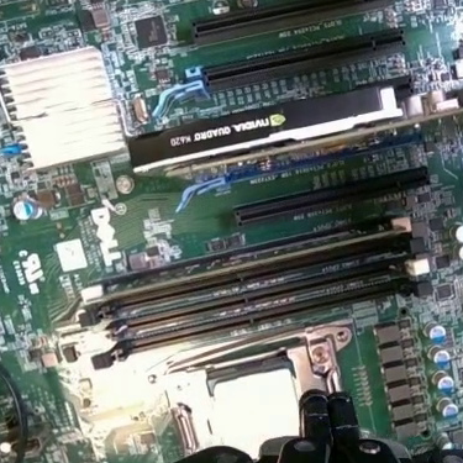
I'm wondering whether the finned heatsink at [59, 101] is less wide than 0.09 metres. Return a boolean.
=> True
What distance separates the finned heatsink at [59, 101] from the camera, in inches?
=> Approximately 8.1 inches.
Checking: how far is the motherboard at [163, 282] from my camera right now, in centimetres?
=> Approximately 19.7 centimetres.
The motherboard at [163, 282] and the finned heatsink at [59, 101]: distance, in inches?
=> Approximately 3.6 inches.
